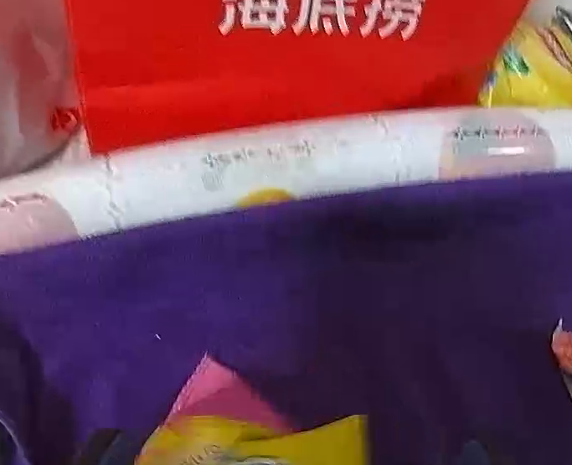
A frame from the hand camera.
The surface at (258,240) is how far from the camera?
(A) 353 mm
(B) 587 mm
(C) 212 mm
C
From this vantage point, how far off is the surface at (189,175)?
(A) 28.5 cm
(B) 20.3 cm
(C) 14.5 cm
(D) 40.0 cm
B
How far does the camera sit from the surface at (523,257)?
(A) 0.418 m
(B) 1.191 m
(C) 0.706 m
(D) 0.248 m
D
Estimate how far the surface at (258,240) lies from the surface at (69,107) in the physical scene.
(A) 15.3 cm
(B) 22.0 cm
A
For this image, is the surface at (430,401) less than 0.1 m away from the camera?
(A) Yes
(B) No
B
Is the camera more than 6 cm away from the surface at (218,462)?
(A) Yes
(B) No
A
